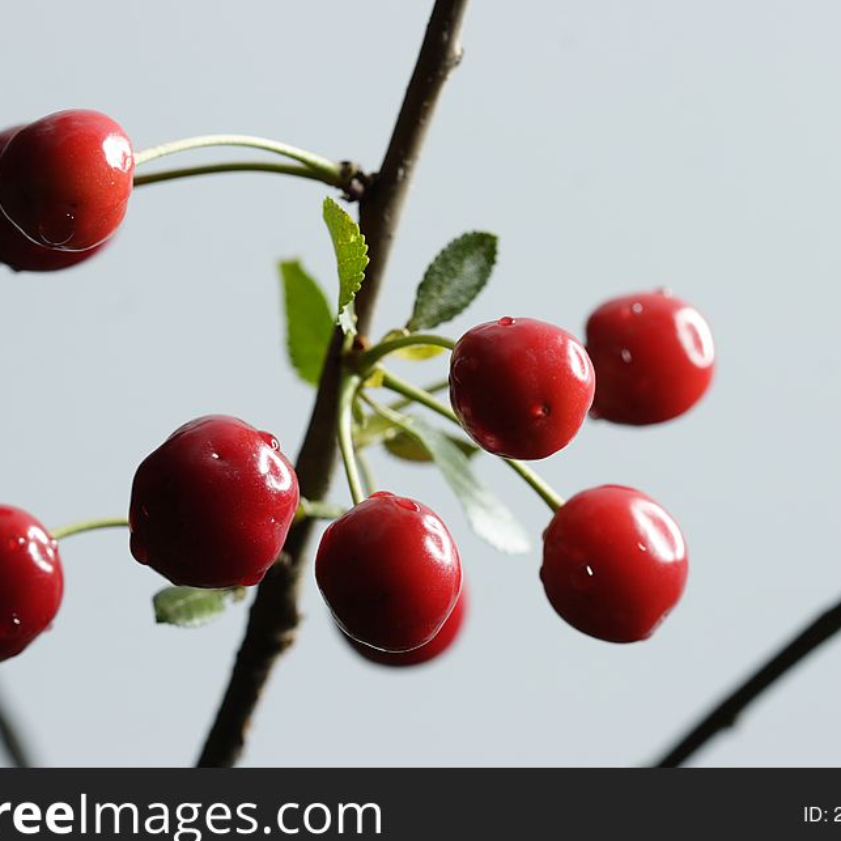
What's the distance between the green stem at pixel x=246, y=143 and the red cherry at pixel x=212, y=504 in m? Number only.
Answer:
0.049
Report the depth value at the green stem at pixel x=246, y=143. I need it in m. Number only.
Answer:
0.251
For this image, determine the depth of the red cherry at pixel x=212, y=504. I need it in m. Number only.
Answer:
0.230
What's the depth of the blurred leaf at pixel x=468, y=488 in this frame in m? Number only.
Answer:
0.272
What's the range from the camera to the point at x=38, y=203 in m? Number only.
Answer:
0.235
The point at x=481, y=399 — depth in m? Number only.
Answer:
0.234
